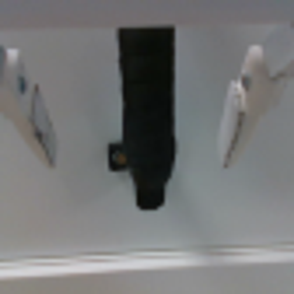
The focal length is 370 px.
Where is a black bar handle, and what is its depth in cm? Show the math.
Location: (148, 110)
Opposite edges: (124, 119), (173, 119)
Apparent size = 173 - 124 = 49 px
Actual size ≈ 2.6 cm
Distance = focal length × actual size / apparent size = 370 × 2.6 / 49 = 19.6 cm
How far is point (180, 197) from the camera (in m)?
0.301
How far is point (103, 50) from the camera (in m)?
0.251
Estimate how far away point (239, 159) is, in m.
0.288
